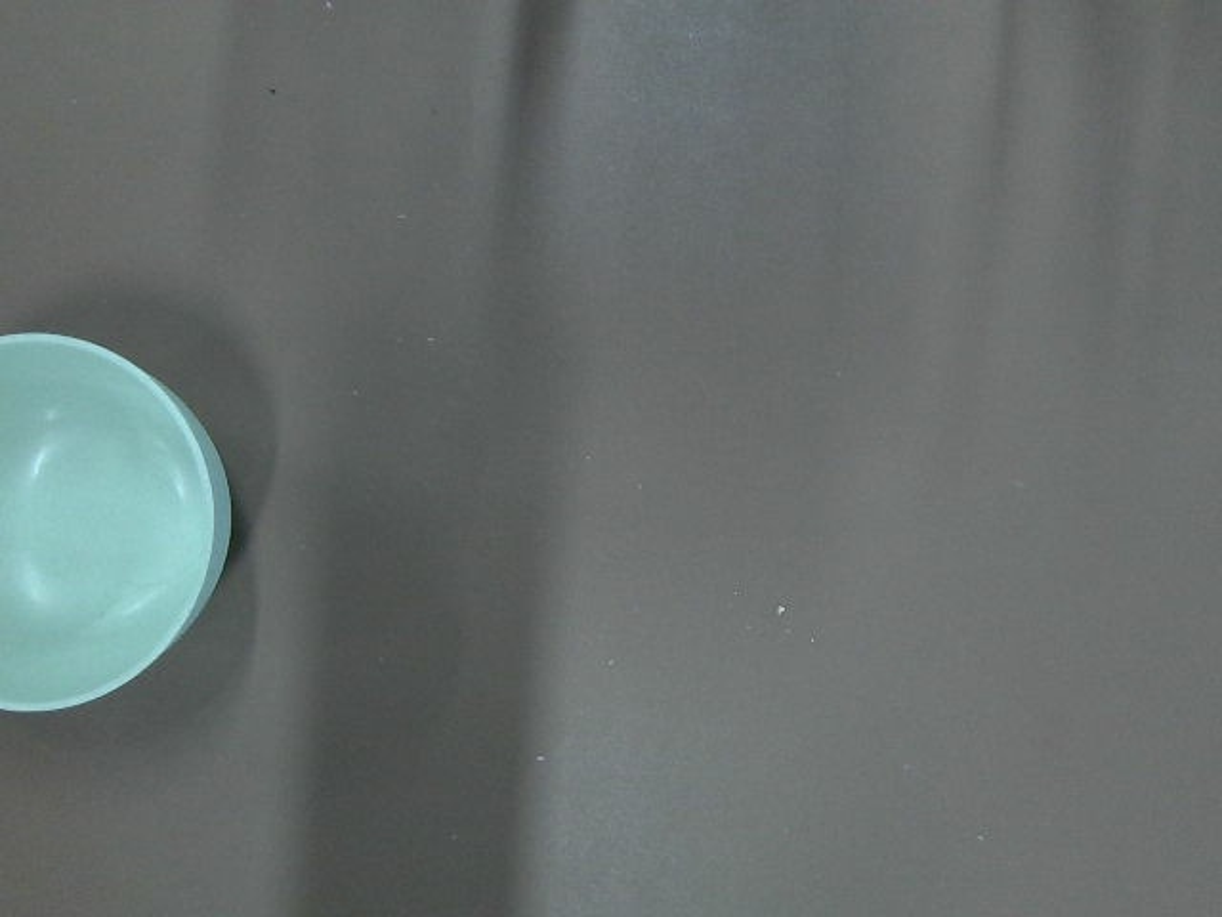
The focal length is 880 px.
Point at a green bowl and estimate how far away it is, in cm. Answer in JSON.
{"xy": [96, 520], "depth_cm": 36.5}
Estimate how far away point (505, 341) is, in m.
0.37
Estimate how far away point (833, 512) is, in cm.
36.1
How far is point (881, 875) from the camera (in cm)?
35.5
